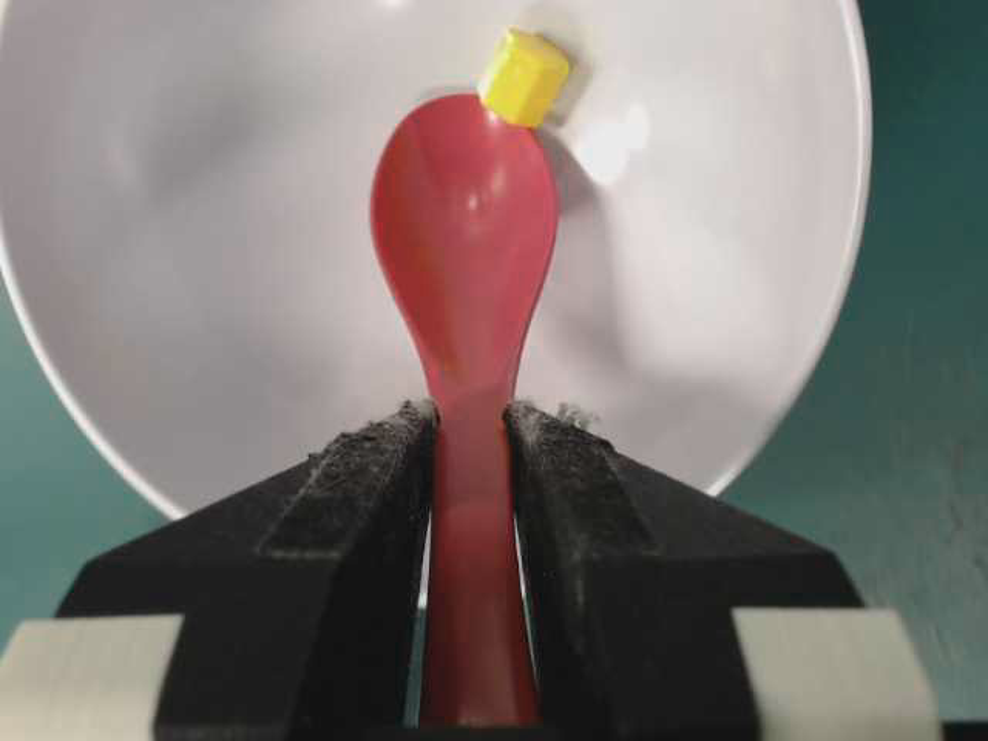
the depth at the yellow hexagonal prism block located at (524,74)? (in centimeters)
19.4 cm.

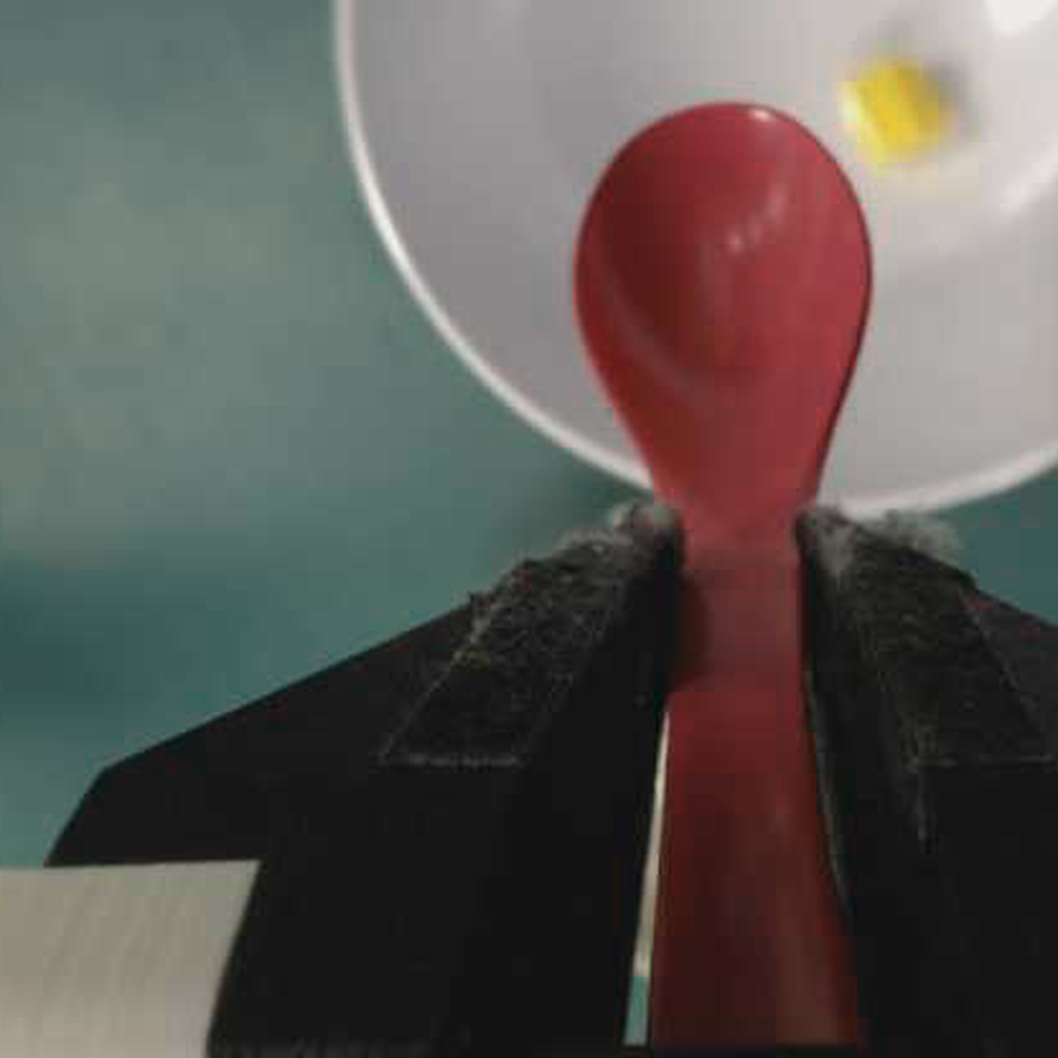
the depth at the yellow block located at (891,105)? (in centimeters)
28.5 cm.

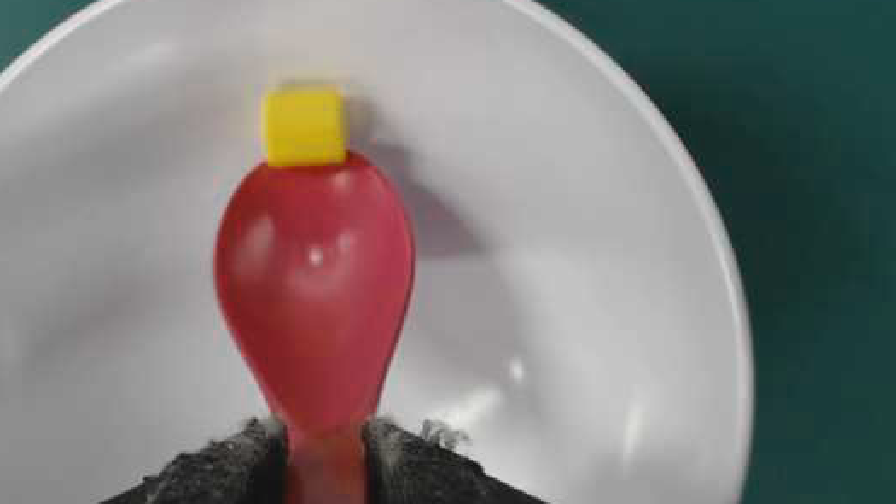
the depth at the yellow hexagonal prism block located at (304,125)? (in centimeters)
20.0 cm.

